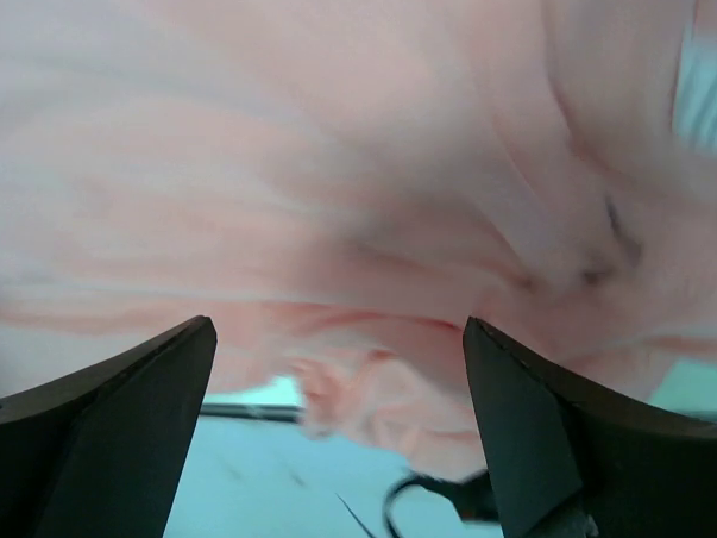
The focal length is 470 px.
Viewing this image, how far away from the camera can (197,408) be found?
13.6 cm

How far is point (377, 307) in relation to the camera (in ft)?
0.742

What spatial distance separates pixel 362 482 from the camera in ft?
1.096

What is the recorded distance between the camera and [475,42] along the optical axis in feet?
0.477

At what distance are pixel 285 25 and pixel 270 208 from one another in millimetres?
76

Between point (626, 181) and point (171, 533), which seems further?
point (171, 533)

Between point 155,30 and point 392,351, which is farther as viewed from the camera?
point 392,351

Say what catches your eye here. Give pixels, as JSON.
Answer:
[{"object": "dark cable", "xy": [425, 481]}]

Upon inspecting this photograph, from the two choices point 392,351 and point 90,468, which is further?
point 392,351

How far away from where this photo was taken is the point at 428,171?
0.579 ft

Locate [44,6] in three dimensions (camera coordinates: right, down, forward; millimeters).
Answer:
(-119, -100, 177)

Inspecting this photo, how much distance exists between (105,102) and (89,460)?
16.6cm

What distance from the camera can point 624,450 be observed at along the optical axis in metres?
0.062

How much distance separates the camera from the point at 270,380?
29.2cm

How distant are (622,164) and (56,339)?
0.373 m

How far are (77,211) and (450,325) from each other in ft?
0.663

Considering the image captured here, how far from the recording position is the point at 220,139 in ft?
0.630

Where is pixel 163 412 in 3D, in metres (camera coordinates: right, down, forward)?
(-0.047, 0.035, 0.111)
